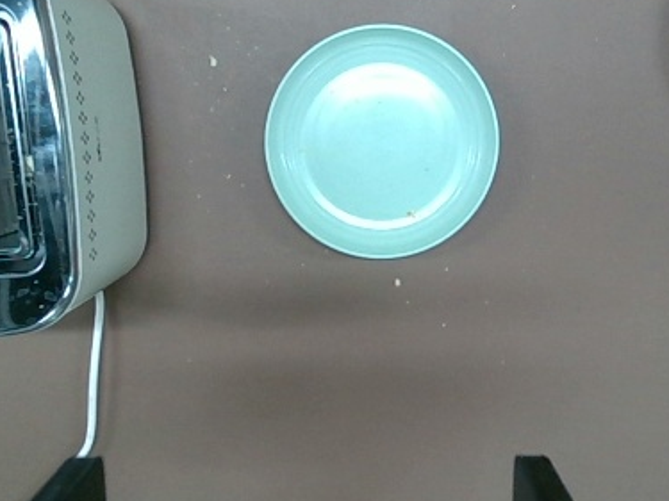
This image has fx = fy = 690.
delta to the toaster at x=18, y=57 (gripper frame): left: 195 mm; up: 131 mm; forward: 266 mm
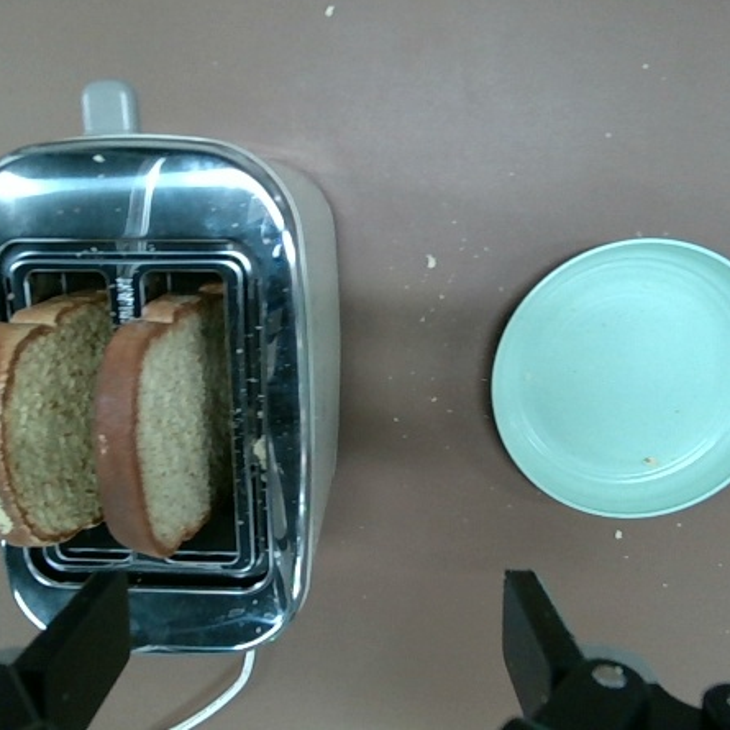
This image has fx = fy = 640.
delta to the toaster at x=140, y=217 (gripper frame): left: 81 mm; up: 106 mm; forward: 110 mm
